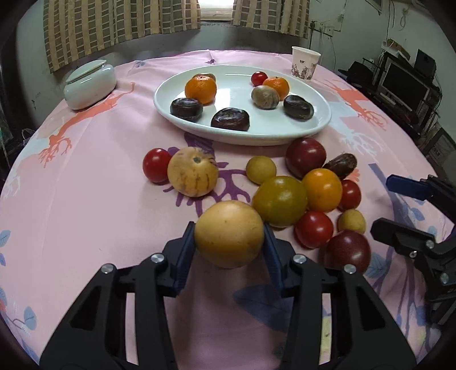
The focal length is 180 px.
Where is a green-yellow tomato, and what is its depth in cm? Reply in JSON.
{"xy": [279, 200], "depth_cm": 11.5}
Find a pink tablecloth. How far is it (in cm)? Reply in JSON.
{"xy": [85, 205], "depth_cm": 13.1}
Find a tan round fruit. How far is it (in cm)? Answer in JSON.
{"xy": [229, 233], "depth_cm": 9.6}
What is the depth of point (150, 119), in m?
0.214
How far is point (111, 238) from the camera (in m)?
0.116
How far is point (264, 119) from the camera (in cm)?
21.7
